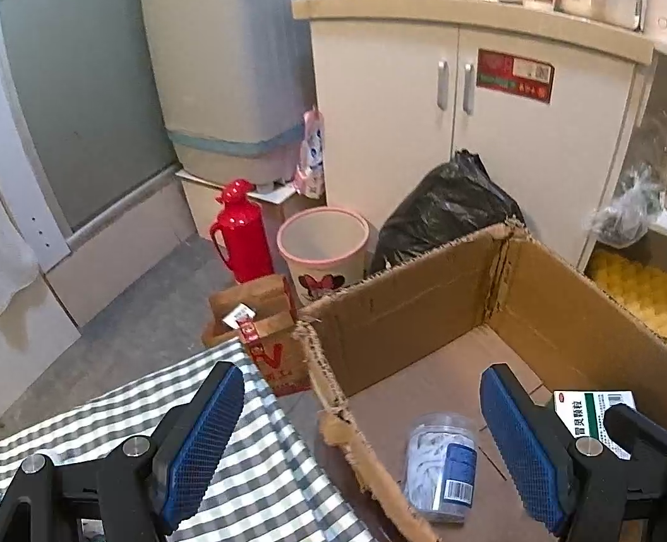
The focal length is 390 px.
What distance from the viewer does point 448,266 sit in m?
0.332

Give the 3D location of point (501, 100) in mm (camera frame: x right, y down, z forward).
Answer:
(315, -327, 642)

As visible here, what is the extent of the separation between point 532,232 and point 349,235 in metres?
0.472

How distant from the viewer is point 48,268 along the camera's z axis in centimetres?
96.7

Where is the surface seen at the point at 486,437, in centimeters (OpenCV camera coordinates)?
(14.6, 16.3, 33.5)

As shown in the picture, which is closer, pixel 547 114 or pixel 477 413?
pixel 477 413

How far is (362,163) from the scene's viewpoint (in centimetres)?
93.5

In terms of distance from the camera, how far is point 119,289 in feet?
4.025

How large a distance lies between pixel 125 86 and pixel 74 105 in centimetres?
17.8

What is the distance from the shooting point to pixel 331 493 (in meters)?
0.267

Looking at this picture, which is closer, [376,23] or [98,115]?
[376,23]

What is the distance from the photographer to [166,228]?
52.29 inches

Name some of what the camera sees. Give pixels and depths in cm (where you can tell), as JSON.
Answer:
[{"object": "white cabinet", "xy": [471, 106], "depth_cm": 68.6}, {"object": "pink bin", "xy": [323, 251]}, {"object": "cloth", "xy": [263, 529], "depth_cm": 25.2}, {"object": "small brown carton", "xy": [256, 321], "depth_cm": 78.9}, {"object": "black rubbish bag", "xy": [439, 213], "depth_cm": 74.8}, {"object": "washing machine", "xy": [244, 43], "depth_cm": 77.1}]

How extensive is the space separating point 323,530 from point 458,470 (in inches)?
4.46

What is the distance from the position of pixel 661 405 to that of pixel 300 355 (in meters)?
0.704

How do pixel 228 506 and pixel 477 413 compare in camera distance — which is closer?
pixel 228 506

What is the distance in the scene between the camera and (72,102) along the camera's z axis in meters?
0.867

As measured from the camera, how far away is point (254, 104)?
88.1 cm
